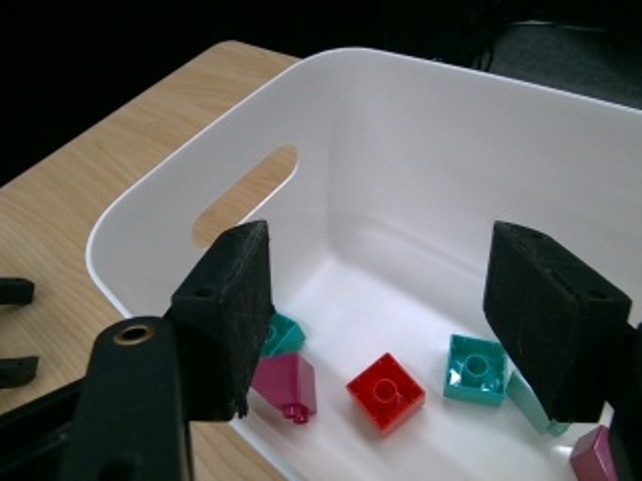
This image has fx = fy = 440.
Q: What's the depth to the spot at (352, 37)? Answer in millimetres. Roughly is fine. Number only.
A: 1335
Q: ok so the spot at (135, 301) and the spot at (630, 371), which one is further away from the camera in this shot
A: spot at (135, 301)
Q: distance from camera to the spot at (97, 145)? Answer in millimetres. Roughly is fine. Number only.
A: 509
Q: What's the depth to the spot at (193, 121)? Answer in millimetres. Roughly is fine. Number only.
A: 502
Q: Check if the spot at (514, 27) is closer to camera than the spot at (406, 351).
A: No
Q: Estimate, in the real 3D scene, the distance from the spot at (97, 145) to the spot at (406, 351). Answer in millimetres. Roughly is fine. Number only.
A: 426
